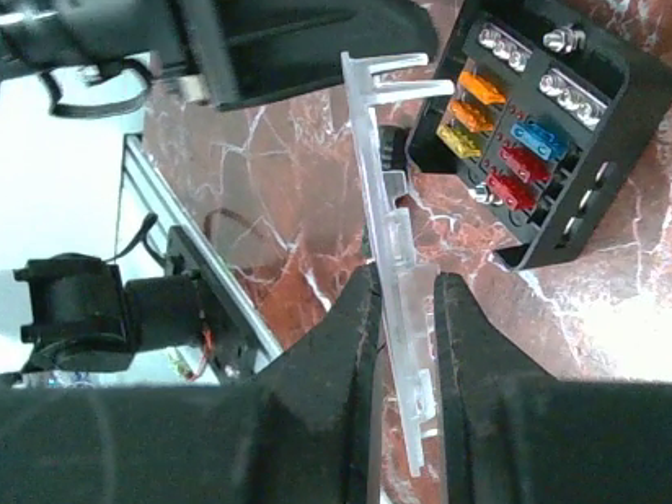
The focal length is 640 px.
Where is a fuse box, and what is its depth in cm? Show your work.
Pixel: (547, 124)
Edge pixels: (478, 199), (586, 19)
Size in the image = √((586 − 478)² + (199 − 19)²) = 210 px
Physical size ≈ 8.0 cm
Depth = focal length × physical size ÷ size in the image = 640 × 8.0 ÷ 210 = 24.4 cm
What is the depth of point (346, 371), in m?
0.08
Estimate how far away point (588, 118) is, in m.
0.22
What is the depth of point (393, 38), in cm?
23.8
